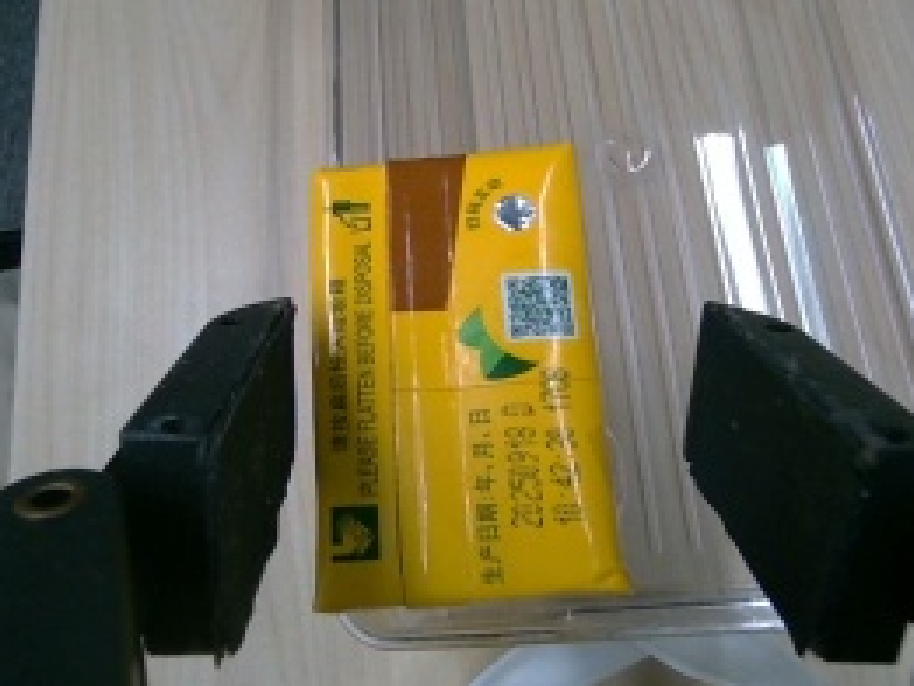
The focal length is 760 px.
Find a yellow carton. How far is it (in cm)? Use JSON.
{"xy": [464, 463], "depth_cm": 9.8}
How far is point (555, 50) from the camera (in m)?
0.25
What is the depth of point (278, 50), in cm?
26.0
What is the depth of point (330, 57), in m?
0.26
